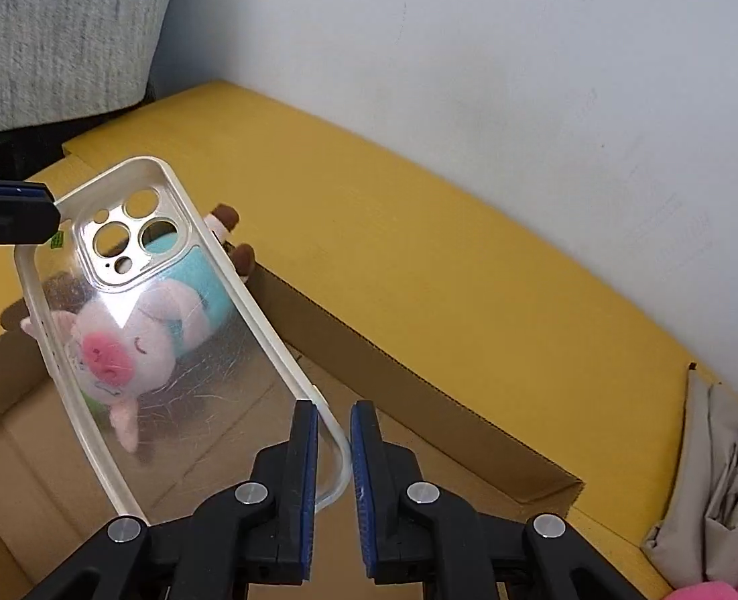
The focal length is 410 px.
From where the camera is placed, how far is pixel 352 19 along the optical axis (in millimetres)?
601

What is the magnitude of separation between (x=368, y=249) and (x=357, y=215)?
0.065 meters

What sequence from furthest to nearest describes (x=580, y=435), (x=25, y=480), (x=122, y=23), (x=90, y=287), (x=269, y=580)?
(x=122, y=23)
(x=580, y=435)
(x=25, y=480)
(x=90, y=287)
(x=269, y=580)

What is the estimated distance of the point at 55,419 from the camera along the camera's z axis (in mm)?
272

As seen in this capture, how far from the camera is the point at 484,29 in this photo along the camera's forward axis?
0.511 metres

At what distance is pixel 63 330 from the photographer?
0.132 meters

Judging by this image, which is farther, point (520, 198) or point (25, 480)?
point (520, 198)

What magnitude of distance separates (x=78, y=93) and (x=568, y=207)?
84.6 centimetres

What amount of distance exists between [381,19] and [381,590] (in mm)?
763

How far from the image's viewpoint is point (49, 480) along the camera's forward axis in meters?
0.240

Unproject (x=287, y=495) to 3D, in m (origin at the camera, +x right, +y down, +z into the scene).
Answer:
(-0.015, 0.038, 0.072)

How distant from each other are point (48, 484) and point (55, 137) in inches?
24.10

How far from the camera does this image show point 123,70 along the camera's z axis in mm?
546

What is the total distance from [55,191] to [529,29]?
728mm

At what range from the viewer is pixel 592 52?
44.3 cm

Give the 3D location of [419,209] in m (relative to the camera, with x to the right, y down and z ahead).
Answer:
(0.074, -0.130, 0.584)

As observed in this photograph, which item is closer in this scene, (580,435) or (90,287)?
(90,287)

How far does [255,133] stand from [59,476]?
580 millimetres

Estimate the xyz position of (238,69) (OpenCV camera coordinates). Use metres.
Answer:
(-0.277, -0.513, 0.778)

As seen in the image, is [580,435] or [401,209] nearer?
[580,435]

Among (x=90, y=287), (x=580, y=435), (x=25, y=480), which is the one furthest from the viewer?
(x=580, y=435)

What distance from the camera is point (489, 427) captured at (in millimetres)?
298

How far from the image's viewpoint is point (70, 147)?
1.719 feet
